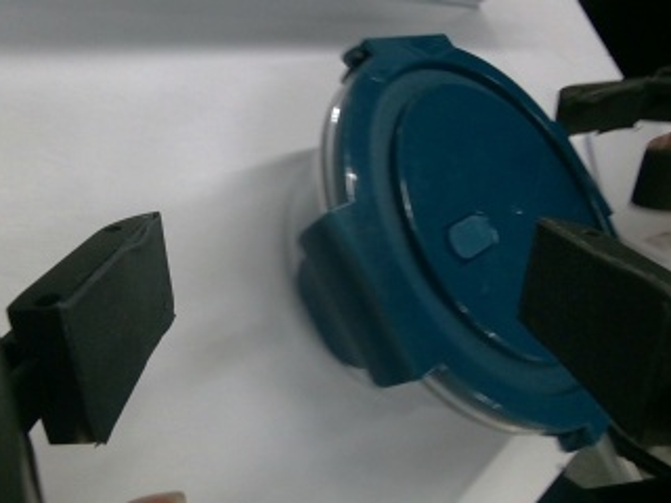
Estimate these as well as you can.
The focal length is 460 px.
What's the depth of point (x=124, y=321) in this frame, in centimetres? 8.0 centimetres
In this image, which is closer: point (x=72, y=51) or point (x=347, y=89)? Point (x=347, y=89)
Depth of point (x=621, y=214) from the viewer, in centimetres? 35.5 centimetres
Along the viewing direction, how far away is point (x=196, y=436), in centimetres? 14.6 centimetres
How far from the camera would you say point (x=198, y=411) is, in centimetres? 14.9 centimetres
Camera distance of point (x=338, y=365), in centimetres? 18.6 centimetres
